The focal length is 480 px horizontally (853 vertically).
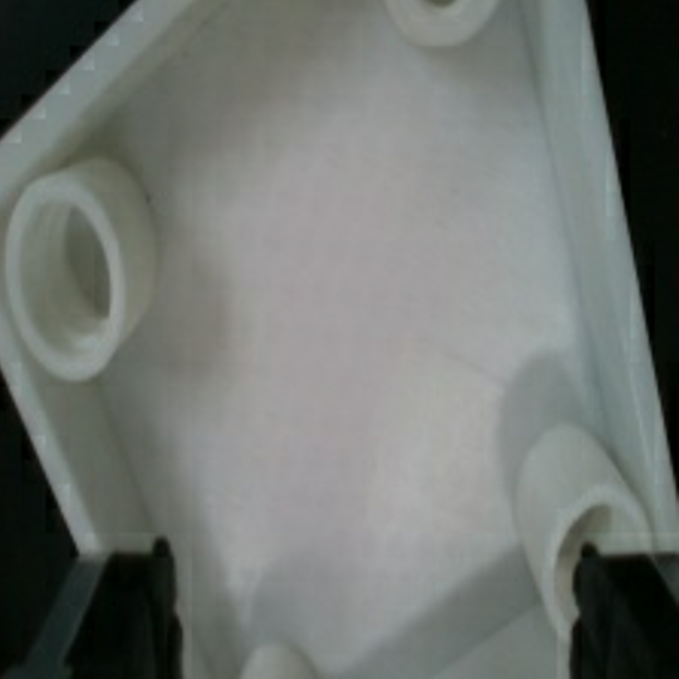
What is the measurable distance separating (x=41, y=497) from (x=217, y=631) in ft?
0.222

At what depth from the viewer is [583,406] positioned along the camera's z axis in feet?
0.534

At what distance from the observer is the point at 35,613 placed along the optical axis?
18.0 centimetres

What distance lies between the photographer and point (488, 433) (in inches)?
6.50

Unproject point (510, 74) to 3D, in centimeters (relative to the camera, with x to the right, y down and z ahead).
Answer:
(5.1, -4.5, 14.4)

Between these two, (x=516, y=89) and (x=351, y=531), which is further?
(x=351, y=531)

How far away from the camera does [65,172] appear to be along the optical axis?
0.130 m

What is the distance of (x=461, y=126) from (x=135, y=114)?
10.0 cm

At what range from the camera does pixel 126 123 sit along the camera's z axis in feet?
0.486

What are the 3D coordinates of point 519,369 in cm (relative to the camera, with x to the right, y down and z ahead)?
(6.0, 0.6, 16.1)

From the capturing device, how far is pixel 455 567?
17.4cm

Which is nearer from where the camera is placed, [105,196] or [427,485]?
[105,196]

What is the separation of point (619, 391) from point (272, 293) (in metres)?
0.109

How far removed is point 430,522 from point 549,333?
0.178 ft

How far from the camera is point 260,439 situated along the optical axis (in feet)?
0.547

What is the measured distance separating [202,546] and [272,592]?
0.027 metres

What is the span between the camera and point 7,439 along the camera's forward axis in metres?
0.168

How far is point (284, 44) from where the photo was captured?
5.65 inches

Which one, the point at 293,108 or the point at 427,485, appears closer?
the point at 293,108

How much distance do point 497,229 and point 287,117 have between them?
69 millimetres

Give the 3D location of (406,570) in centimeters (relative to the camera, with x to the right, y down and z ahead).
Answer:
(2.4, 4.7, 17.5)
